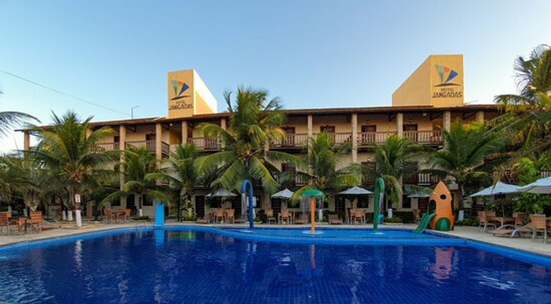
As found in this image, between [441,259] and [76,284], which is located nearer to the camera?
[76,284]

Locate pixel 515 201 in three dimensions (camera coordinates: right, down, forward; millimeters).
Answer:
(10257, 2123, 14469)

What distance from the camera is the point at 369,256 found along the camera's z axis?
9664mm

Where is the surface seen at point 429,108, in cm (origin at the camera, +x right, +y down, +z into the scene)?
(881, -245, 1934)

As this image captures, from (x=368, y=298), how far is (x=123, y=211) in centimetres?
1632

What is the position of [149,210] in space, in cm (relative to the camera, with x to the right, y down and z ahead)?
(-821, 381, 2217)

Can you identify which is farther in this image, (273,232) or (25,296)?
(273,232)

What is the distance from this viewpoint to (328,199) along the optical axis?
1688cm

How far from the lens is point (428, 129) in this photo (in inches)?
838

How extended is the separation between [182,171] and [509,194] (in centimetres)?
1721

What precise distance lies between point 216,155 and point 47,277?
10.2m

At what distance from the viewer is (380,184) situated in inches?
531

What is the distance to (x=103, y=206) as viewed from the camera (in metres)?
21.5

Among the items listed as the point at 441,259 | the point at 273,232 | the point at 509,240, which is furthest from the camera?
the point at 273,232

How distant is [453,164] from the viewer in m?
15.9

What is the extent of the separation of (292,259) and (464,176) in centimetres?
1077

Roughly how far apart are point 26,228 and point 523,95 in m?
19.2

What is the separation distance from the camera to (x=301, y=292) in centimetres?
613

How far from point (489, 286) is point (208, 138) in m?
17.0

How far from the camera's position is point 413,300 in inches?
225

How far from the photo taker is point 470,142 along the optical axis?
15422 millimetres

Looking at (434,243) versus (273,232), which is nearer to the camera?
(434,243)

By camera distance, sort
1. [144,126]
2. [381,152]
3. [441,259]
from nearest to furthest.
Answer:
[441,259] → [381,152] → [144,126]
